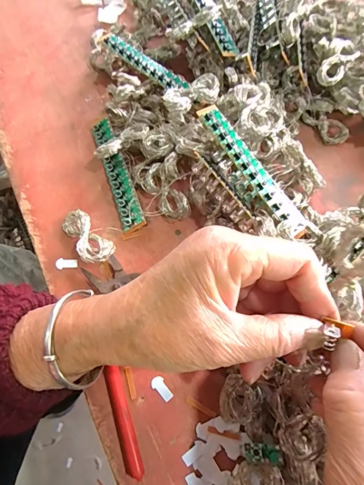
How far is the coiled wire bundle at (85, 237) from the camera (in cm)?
27.6
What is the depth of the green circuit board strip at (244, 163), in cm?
26.1
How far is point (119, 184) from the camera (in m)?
0.301
